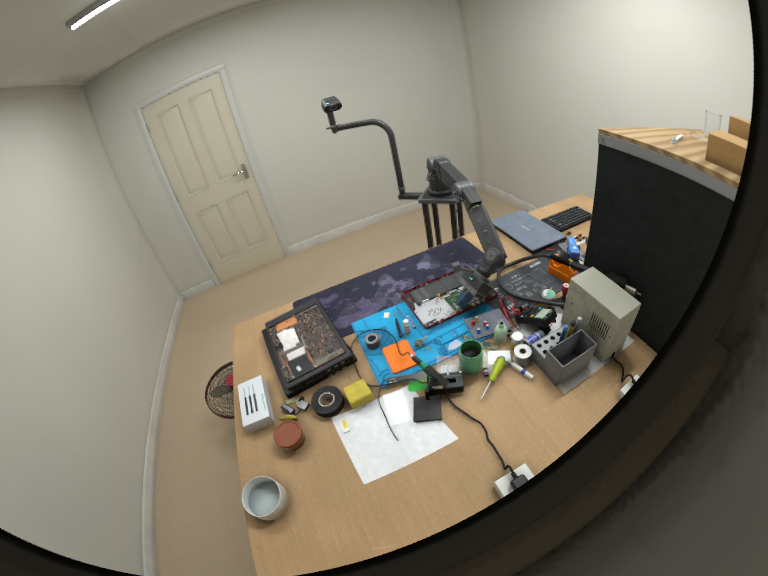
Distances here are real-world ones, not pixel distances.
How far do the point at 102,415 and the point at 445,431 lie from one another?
1906 mm

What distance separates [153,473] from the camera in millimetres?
1394

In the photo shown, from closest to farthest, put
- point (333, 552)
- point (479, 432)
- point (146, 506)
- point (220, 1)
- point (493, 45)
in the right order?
1. point (333, 552)
2. point (479, 432)
3. point (146, 506)
4. point (220, 1)
5. point (493, 45)

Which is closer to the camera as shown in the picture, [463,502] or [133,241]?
[463,502]

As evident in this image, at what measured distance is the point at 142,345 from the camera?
6.364 feet

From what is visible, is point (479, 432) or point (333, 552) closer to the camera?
point (333, 552)

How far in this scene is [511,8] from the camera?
1778 millimetres

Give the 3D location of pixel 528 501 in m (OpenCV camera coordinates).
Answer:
(0.012, 0.017, 0.020)

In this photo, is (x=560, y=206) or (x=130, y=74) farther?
(x=130, y=74)

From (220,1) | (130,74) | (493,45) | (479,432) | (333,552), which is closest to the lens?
(333,552)

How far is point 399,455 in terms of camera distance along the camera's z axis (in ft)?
2.281

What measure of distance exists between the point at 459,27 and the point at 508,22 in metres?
0.718

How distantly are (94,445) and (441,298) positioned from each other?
6.410 ft

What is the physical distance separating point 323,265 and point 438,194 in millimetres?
1725

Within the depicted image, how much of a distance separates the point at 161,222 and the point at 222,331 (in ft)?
4.214

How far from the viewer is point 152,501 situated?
1234mm

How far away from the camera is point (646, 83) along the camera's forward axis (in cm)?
117.6

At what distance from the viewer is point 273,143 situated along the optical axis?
255.5 centimetres

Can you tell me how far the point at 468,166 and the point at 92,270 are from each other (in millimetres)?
3792

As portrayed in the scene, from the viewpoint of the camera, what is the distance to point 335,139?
274.5 centimetres

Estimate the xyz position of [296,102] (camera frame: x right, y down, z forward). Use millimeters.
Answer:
(-789, -1672, 2423)

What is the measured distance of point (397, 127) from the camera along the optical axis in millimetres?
2882

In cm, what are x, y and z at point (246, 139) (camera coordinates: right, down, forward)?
(-123.6, -133.5, 242.8)
